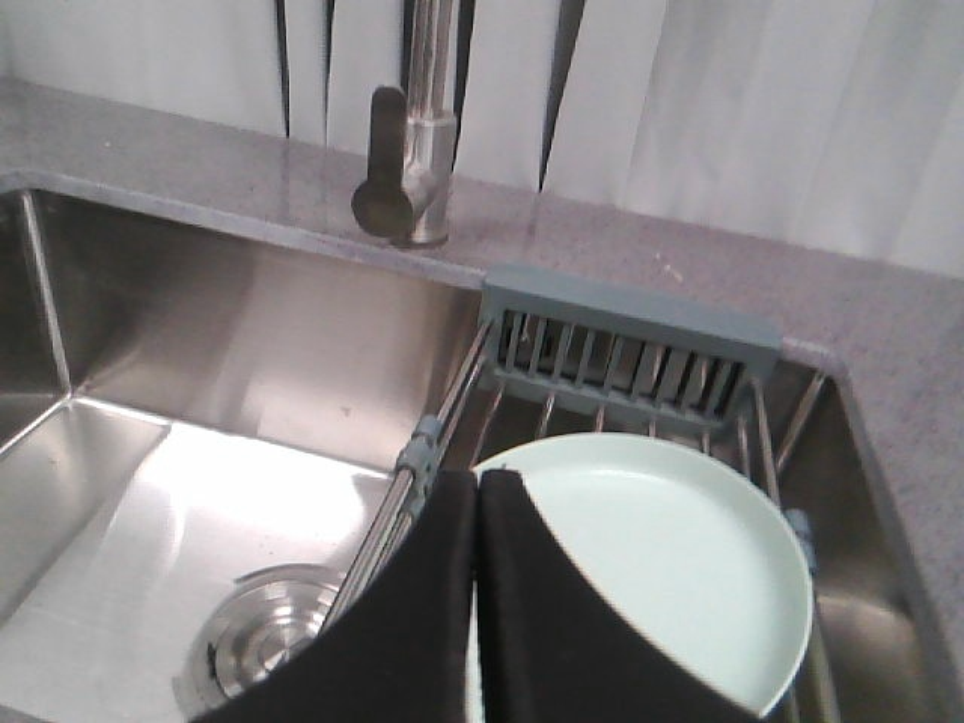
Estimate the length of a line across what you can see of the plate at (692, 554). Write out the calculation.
True span ≈ 15.8 cm
Endpoints: (571, 435), (800, 660)
Span in the image = √((800 − 571)² + (660 − 435)²) = 321 px
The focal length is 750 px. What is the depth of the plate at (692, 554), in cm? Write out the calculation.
Distance from the camera = focal length × true span / span in the image = 750 × 15.8 / 321 = 36.9 cm
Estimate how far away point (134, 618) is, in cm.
49.7
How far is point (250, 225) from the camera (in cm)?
53.8
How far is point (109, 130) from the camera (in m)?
0.661
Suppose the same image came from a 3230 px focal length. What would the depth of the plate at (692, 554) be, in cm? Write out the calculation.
Distance from the camera = focal length × true span / span in the image = 3230 × 15.8 / 321 = 159.0 cm
